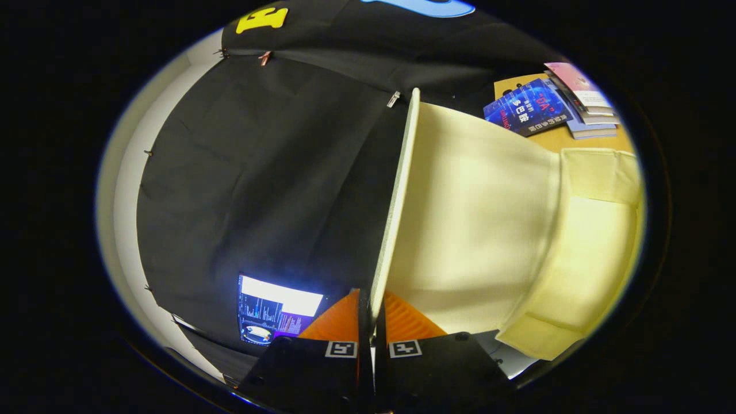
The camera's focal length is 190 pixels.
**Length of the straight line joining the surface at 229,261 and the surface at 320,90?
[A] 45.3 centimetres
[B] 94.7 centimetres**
[B] 94.7 centimetres

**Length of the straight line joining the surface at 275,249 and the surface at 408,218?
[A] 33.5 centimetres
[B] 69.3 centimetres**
[B] 69.3 centimetres

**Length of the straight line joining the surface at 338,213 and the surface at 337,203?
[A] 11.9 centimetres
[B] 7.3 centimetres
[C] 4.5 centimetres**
[C] 4.5 centimetres

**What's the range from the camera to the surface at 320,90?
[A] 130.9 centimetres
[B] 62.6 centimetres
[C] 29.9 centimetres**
[B] 62.6 centimetres

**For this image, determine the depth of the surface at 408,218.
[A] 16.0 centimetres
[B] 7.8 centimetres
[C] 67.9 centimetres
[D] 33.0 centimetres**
[A] 16.0 centimetres

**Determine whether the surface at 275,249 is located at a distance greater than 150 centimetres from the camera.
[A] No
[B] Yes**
[A] No

